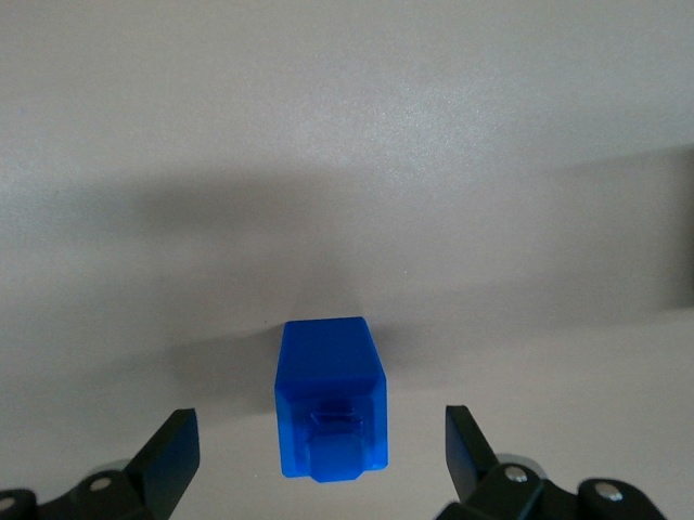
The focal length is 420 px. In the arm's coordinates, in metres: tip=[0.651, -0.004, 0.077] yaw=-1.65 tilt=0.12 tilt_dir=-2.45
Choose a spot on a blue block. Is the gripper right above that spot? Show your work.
Blue block: pixel (331, 376)
Spot straight below the gripper: (325, 382)
Error right in the image ≈ 0.003 m
Error up in the image ≈ 0.001 m
Image right, in the arm's axes = (cos(yaw), sin(yaw)) = (cos(-1.65), sin(-1.65)) = (-0.079, -0.997)
Image up, in the arm's axes = (-sin(yaw), cos(yaw)) = (0.997, -0.079)
Move = error right × image right + error up × image up = 0.003 × (-0.079, -0.997) + 0.001 × (0.997, -0.079) = (0.001, -0.003) m
Target = tip + move = (0.651, -0.004) + (0.001, -0.003) = (0.652, -0.007) m
Length of the move = √(0.001² + (-0.003)²) = 0.003 m
Lined up (within 0.02 m)? 0.003 < 0.02, so yes
